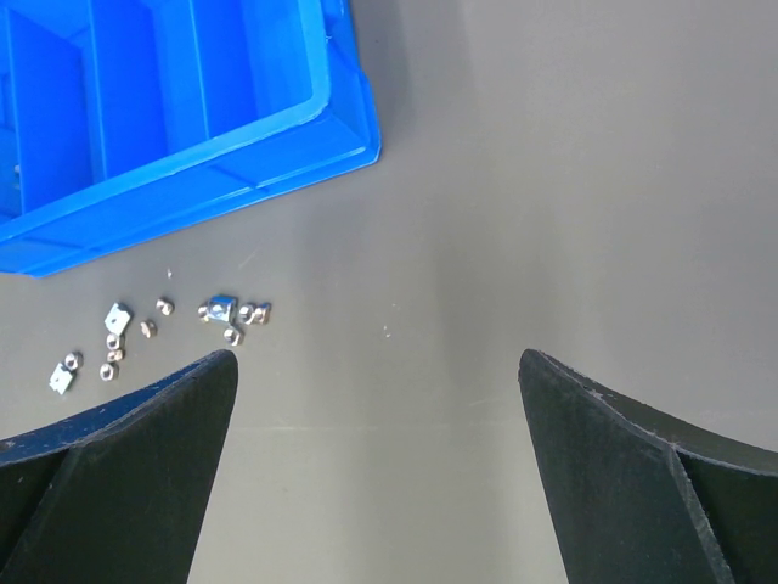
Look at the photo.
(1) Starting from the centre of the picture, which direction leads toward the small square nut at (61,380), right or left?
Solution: left
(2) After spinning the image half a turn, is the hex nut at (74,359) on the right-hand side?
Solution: yes
